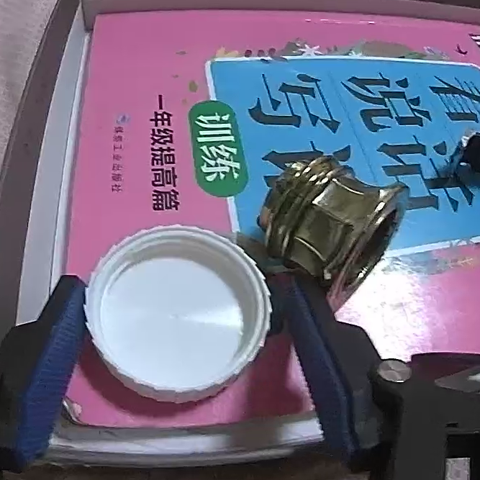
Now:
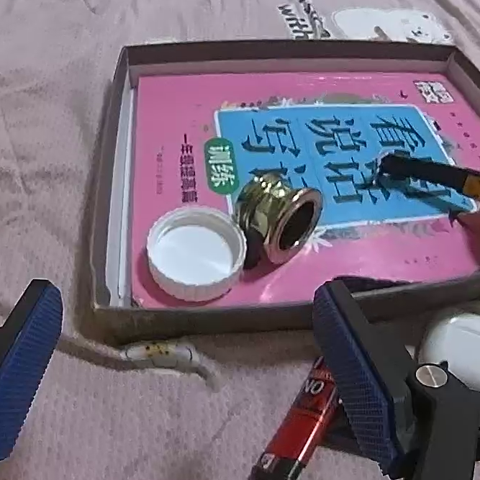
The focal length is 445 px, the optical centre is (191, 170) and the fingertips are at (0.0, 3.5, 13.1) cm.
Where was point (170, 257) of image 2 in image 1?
[131, 318]
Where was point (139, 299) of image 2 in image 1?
[75, 404]
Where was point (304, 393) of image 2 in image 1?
out of view
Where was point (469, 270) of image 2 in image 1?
out of view
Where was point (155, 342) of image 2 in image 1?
out of view
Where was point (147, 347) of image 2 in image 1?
out of view
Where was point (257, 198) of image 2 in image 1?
[304, 205]
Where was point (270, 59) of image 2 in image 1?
out of view
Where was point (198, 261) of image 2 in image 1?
[182, 326]
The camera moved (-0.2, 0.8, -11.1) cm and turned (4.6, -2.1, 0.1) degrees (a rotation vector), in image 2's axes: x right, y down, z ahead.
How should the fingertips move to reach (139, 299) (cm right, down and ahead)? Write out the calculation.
In image 1: (75, 404)
Lens distortion: too large to triangulate
Depth by eye ~ 21.7 cm
Right of the camera ~ -2.6 cm
Down from the camera ~ 6.5 cm
From the fingertips = (right, down, depth) - fingertips = (-2.6, 6.5, 21.7) - (0.0, 3.5, 13.1) = (-2.6, 3.0, 8.6) cm
If I closed now, would that point be between the fingertips? no
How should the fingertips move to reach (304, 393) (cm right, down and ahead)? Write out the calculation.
In image 1: out of view, so can't triangulate
Depth by eye ~ 19.1 cm
Right of the camera ~ 5.5 cm
Down from the camera ~ 10.8 cm
From the fingertips = (right, down, depth) - fingertips = (5.5, 10.8, 19.1) - (0.0, 3.5, 13.1) = (5.5, 7.3, 6.0) cm
If I closed now, would that point be between the fingertips? no
